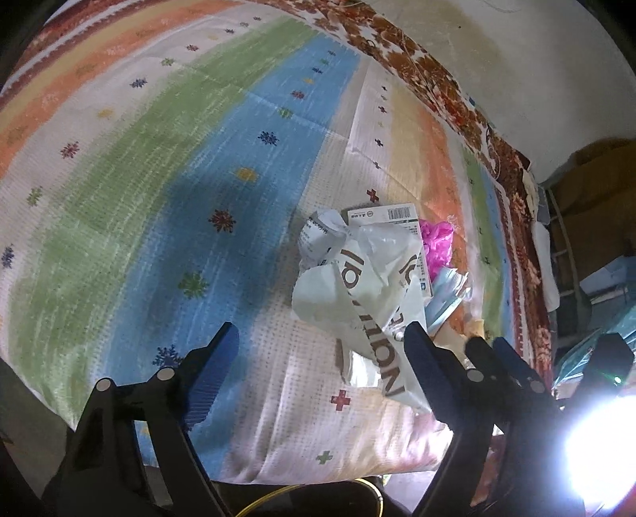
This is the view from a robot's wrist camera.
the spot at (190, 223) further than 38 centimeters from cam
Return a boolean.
false

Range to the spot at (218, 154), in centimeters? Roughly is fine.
21

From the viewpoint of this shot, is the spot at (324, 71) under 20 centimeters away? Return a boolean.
false

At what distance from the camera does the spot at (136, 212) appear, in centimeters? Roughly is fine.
15

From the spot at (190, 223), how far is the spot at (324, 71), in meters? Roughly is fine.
0.37

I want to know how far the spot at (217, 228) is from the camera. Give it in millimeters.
187

